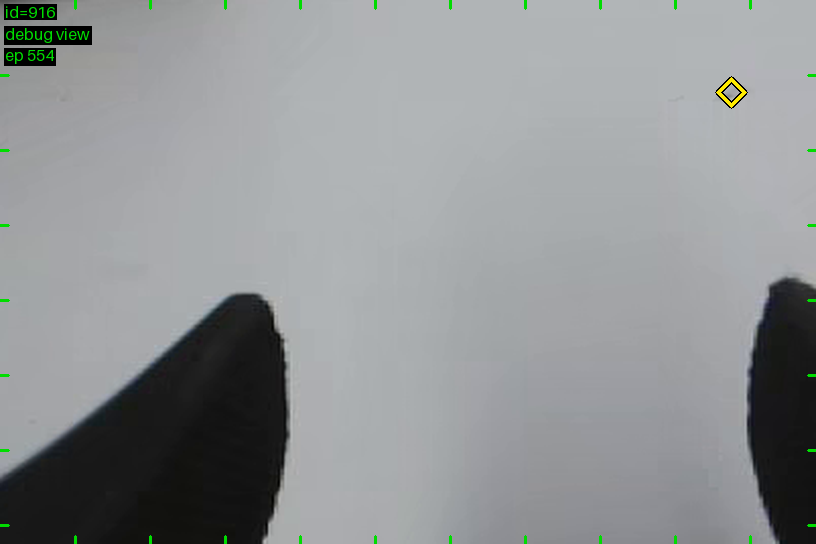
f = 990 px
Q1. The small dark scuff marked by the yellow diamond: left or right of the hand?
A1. I'd say right.

